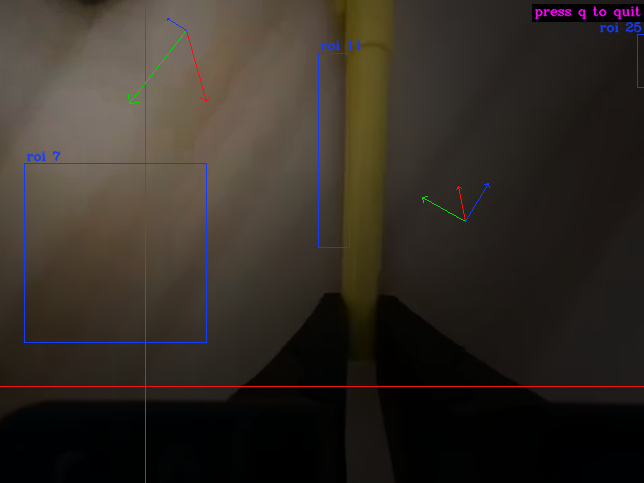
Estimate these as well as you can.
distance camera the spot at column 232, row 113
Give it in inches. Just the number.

4.0

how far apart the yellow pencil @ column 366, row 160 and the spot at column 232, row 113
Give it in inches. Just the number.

1.3

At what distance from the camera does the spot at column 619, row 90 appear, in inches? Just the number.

4.3

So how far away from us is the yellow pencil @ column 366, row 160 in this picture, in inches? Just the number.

3.8

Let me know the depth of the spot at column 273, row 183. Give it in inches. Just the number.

4.0

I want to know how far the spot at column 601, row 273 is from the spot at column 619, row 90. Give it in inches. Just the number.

1.8

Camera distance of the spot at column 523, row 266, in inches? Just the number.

4.2

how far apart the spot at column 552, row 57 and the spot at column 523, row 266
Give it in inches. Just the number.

2.1

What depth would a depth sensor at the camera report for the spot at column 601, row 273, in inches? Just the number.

4.3

